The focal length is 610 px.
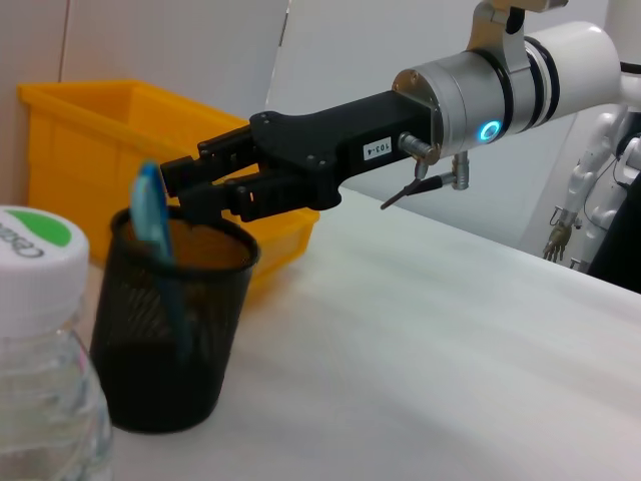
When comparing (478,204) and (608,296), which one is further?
(478,204)

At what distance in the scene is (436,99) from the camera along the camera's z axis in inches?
13.36

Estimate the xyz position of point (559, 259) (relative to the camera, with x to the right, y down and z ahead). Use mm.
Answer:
(976, 63, 2446)

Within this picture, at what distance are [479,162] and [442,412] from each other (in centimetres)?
48.5

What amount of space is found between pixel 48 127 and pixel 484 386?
38.9 cm

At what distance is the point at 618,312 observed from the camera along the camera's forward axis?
27.76 inches

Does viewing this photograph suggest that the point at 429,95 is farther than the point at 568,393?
No

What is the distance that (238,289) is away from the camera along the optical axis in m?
0.329

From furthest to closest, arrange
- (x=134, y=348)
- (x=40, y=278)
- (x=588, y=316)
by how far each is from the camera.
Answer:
(x=588, y=316), (x=134, y=348), (x=40, y=278)

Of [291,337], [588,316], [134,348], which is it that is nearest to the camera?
[134,348]

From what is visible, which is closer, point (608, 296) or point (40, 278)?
point (40, 278)

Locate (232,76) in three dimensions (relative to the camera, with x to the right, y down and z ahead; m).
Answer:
(-0.103, -0.212, 0.778)

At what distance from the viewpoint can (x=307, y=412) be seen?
0.392 metres

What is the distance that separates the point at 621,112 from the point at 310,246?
73.85 inches

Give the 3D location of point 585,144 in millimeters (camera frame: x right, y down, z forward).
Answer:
(1019, -370, 2312)

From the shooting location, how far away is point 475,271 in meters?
0.703

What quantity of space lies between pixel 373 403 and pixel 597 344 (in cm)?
30.7

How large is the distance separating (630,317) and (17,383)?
708mm

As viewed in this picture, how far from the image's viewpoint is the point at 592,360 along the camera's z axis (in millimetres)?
573

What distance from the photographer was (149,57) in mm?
604

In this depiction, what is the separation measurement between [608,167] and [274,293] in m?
1.988

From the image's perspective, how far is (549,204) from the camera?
2509 mm

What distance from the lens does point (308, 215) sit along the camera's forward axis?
54.4 cm
